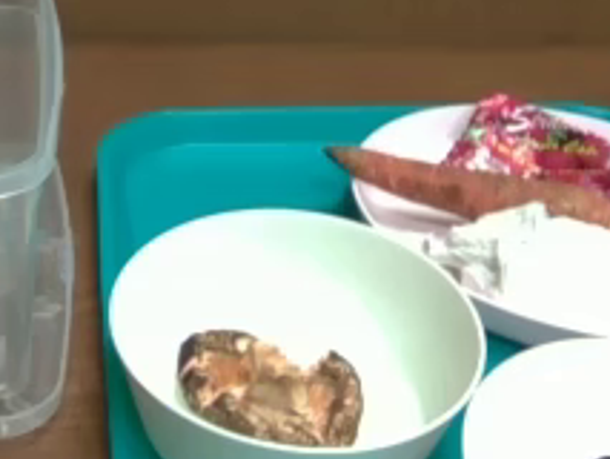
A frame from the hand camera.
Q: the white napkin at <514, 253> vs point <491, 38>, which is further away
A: point <491, 38>
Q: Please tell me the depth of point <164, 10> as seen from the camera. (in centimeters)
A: 60.0 cm
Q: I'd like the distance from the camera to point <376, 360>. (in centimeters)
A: 34.3 cm
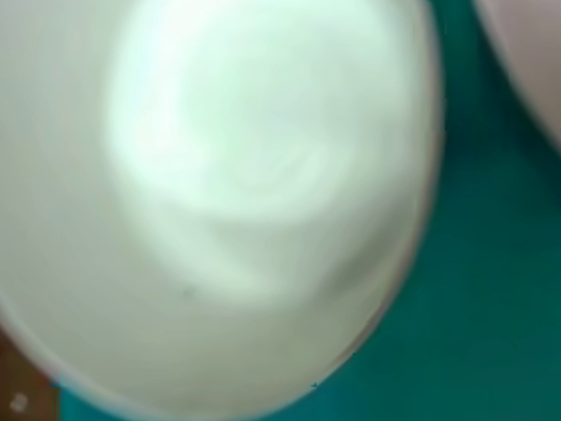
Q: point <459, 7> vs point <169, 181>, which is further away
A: point <169, 181>
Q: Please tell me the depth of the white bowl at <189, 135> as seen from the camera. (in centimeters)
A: 17.6 cm
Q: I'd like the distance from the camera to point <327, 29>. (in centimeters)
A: 15.5 cm
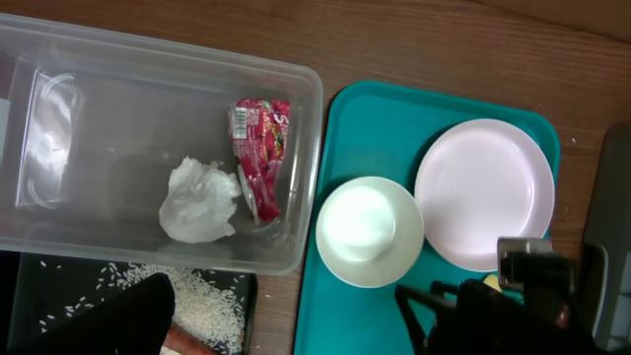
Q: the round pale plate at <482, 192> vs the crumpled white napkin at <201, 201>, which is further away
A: the round pale plate
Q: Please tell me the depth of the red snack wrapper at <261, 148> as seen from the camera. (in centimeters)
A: 36.1 cm
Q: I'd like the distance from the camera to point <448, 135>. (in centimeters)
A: 39.6 cm
